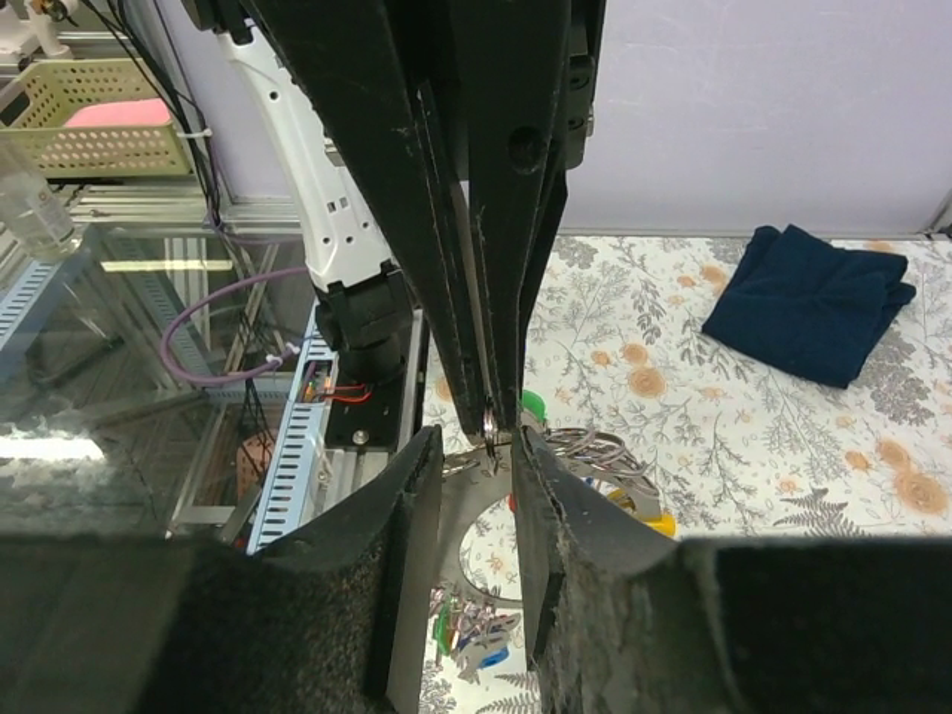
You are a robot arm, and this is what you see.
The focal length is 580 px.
Measure the width of the dark blue cloth at (808, 305) from the image. (Unit: millimetres) Leave out the unit. Answer: 171
Which of these is closer to the viewer: the basket at (51, 89) or the dark blue cloth at (808, 305)? Answer: dark blue cloth
Can you measure the basket at (51, 89) to the dark blue cloth at (808, 305)? (Unit: millimetres) Leave out the unit. Answer: 1188
